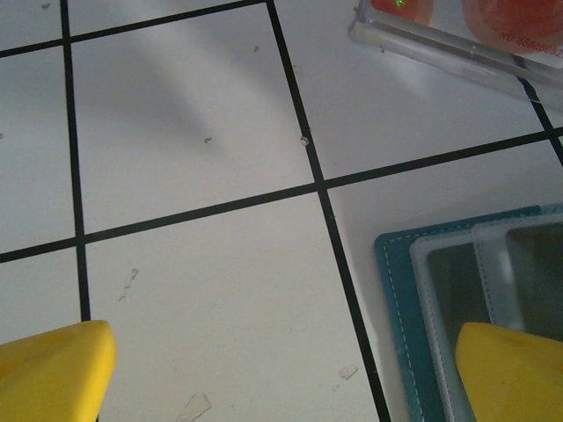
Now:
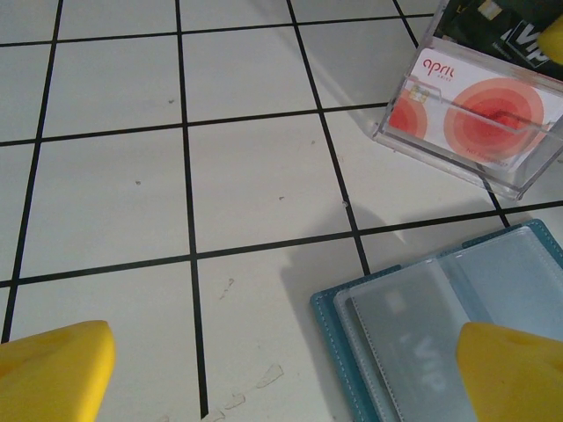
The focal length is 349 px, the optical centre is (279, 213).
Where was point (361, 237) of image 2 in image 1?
[330, 191]
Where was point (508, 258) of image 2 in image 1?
out of view
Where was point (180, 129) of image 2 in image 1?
[60, 48]
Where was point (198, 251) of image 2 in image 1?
[87, 231]
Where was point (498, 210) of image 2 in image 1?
[547, 131]
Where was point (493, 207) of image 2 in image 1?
[539, 127]
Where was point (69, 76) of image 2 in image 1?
out of view
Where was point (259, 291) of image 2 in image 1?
[176, 285]
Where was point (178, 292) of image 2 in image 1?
[59, 294]
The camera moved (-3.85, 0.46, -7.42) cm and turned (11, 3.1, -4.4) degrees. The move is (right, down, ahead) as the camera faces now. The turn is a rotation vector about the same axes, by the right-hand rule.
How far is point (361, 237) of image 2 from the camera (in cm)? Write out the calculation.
Match in image 1: (330, 191)
Lens distortion: small
Corrected for the turn = (330, 191) rotated by (-11, -3.1, 4.4) degrees = (310, 261)
Parallax in x = 310 - 361 = -51 px
Pixels from centre = 310 - 279 = 31 px
Depth = (focal length * move right - pixels from centre * move ahead) / parallax = (349 * (-3.85) - 31 * (-7.42)) / (-51) = (-1343.65 - (-230.02)) / (-51) = -1113.63 / (-51) = 21.8 cm
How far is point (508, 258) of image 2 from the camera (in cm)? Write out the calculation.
Match in image 1: out of view, so can't triangulate
Depth by eye: about 21.1 cm
